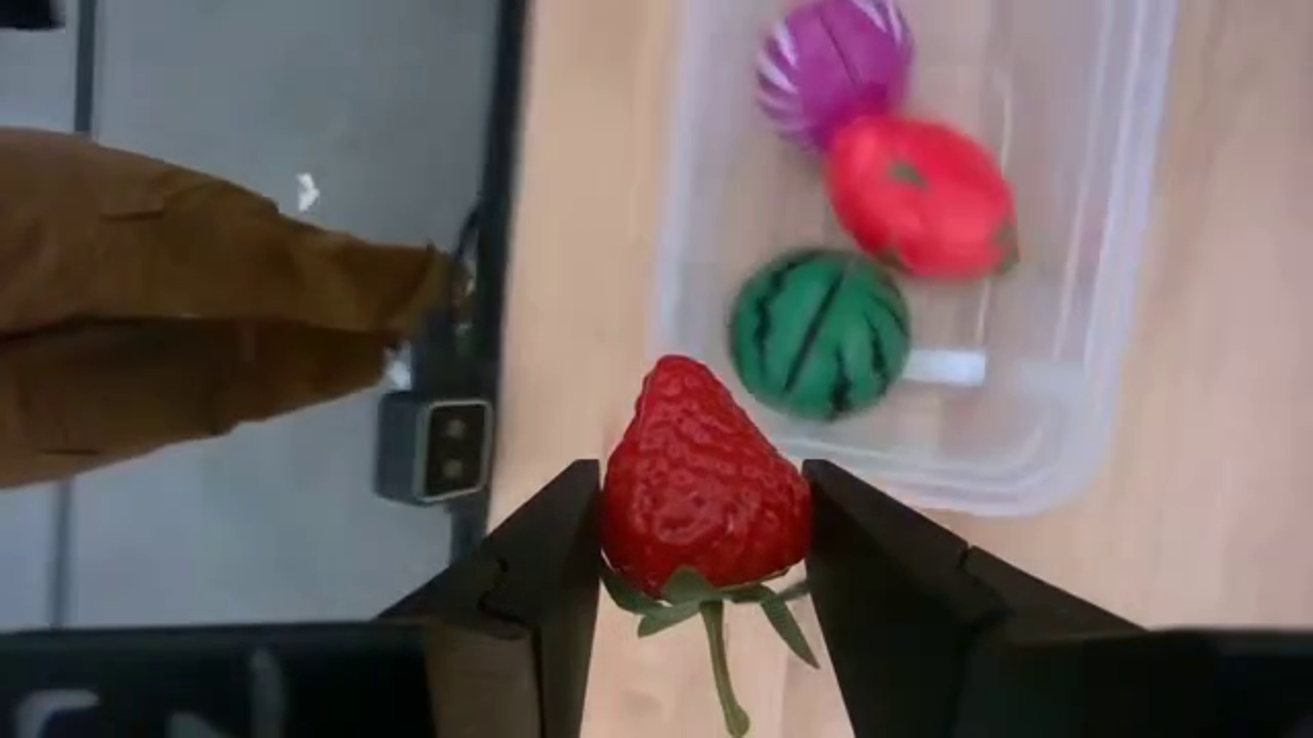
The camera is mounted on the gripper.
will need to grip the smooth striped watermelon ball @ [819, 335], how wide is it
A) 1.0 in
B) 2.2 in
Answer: B
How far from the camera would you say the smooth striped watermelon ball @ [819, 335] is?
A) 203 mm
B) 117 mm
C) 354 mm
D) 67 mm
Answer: A
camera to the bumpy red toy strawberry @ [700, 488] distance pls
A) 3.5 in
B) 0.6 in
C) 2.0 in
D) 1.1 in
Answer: A
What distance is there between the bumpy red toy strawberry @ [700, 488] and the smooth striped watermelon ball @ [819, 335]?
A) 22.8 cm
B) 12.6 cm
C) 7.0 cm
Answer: B
